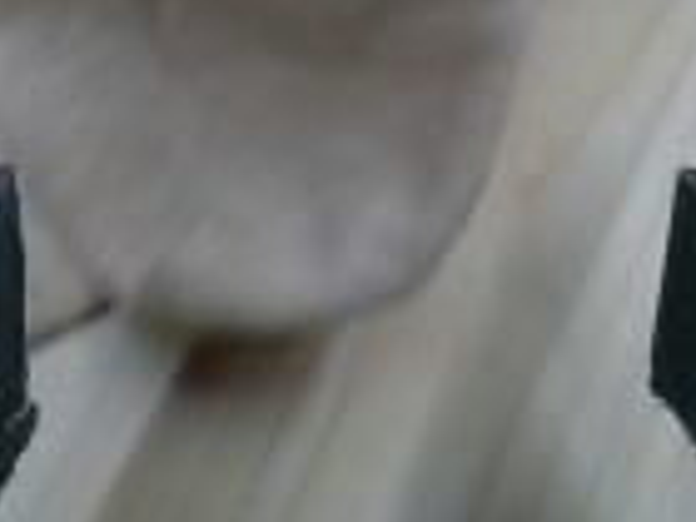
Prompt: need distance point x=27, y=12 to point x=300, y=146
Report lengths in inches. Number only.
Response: 1.6

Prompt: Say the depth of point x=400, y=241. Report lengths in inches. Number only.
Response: 4.7

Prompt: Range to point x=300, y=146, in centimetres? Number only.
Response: 11.9

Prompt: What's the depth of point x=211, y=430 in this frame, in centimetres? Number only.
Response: 12.7

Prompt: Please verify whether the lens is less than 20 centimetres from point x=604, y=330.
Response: Yes.

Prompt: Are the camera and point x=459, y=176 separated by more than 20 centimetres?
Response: No.

